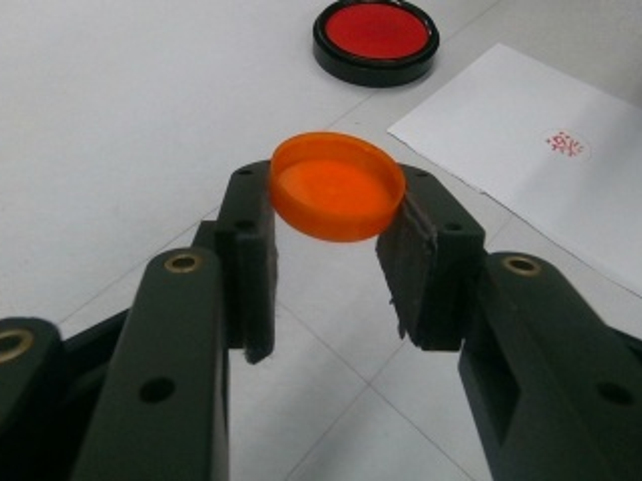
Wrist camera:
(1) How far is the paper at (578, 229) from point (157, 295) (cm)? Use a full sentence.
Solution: The distance of the paper at (578, 229) from point (157, 295) is about 17.9 centimeters.
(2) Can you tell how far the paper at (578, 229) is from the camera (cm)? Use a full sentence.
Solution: In camera coordinates, the paper at (578, 229) has a depth of 18.5 centimeters.
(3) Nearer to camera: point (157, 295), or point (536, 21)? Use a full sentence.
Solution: Of point (157, 295) and point (536, 21), the one in front from the camera's view is point (157, 295).
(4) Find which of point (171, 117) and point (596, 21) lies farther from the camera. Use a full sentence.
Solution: In this photo, of point (171, 117) and point (596, 21), the more distant one is point (596, 21).
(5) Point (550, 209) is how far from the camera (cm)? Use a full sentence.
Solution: Relative to the camera, point (550, 209) sits at a depth of 19.0 centimeters.
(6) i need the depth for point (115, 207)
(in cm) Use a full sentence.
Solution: Point (115, 207) appears at a camera distance of 17.5 centimeters.
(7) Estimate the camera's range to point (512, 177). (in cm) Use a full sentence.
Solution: From where the picture was taken, point (512, 177) is about 19.9 centimeters away.
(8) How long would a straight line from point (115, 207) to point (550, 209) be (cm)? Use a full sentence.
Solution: The straight-line distance between point (115, 207) and point (550, 209) is 18.3 centimeters.
